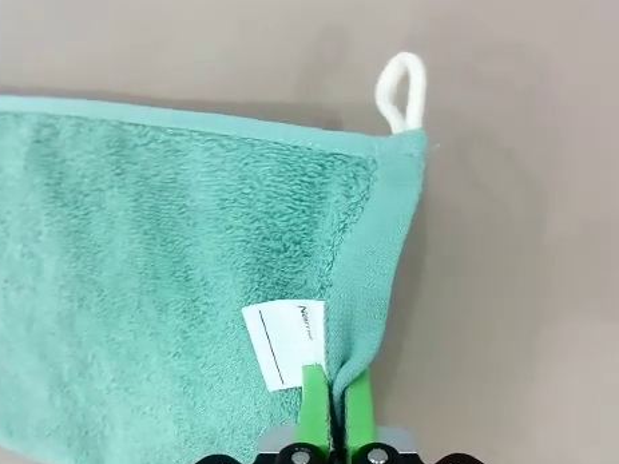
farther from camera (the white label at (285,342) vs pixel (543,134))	pixel (543,134)
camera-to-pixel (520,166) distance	0.180 m
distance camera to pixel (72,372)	0.186 m
